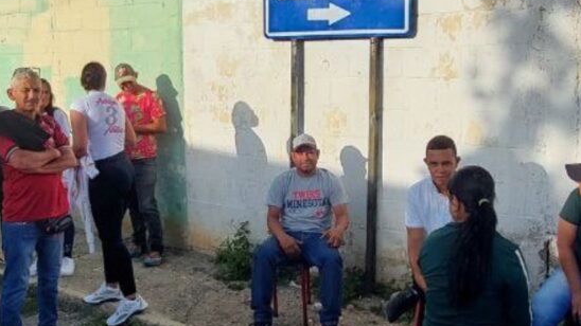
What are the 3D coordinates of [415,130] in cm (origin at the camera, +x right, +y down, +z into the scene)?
(84, -24, 525)

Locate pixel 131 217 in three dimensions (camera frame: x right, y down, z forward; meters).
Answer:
(-1.43, 0.50, 6.39)

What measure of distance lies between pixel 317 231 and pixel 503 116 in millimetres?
1381

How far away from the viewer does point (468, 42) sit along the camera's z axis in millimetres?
4931

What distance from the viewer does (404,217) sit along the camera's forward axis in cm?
542

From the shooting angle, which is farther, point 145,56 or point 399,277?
point 145,56

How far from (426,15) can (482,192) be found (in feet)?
7.67

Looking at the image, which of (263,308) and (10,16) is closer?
(263,308)

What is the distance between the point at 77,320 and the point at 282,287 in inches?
61.7

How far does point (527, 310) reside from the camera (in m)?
3.10

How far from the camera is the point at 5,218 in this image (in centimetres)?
399

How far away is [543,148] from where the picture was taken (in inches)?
189

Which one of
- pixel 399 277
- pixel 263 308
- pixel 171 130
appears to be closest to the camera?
pixel 263 308

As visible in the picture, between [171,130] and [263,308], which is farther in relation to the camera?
[171,130]

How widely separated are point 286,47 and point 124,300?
2.32 metres

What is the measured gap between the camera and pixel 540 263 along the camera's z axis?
493cm

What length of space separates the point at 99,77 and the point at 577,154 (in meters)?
3.40

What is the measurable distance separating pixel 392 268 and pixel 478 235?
8.38 ft

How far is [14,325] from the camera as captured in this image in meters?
4.06

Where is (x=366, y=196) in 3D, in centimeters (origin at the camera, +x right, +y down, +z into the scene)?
(53, 23, 553)

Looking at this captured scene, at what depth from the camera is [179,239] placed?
6.70 meters

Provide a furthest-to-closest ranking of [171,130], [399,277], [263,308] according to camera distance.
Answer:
[171,130]
[399,277]
[263,308]

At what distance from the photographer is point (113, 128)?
5498 millimetres
